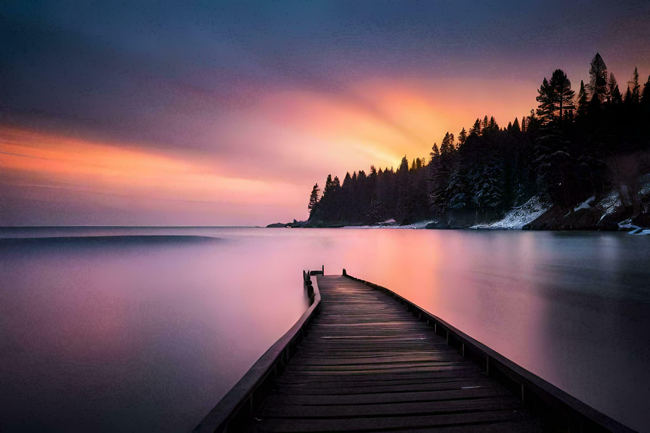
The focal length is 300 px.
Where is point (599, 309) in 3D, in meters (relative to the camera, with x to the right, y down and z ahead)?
(10.23, 3.48, 11.08)

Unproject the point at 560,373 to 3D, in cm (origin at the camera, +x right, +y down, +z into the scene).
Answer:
(523, 350, 661)

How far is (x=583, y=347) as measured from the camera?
782cm

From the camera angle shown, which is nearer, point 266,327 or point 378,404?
point 378,404

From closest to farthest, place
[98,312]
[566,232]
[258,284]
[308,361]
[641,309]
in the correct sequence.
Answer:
[308,361] < [641,309] < [98,312] < [258,284] < [566,232]

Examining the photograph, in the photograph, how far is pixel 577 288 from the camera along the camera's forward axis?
14.7 m

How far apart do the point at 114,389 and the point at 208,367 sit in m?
2.03

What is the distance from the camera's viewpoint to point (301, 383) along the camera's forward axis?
400 centimetres

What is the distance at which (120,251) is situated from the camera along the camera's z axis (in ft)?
133

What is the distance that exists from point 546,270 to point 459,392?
68.5ft

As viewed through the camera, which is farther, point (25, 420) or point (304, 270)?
point (304, 270)

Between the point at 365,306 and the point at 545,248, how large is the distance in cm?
2962

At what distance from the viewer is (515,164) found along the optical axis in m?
66.2

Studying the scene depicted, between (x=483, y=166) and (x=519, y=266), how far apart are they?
51720 millimetres

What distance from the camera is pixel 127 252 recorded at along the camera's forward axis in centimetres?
3975

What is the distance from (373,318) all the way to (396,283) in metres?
11.0

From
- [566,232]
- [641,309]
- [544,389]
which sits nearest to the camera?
[544,389]

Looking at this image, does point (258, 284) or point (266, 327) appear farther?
point (258, 284)

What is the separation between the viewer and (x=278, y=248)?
45.2m

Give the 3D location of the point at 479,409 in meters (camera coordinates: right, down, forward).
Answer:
(1.75, 2.18, 3.35)

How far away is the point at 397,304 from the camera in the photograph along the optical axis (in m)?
9.59

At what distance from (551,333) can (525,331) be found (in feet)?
2.21

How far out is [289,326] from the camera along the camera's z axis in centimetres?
1140
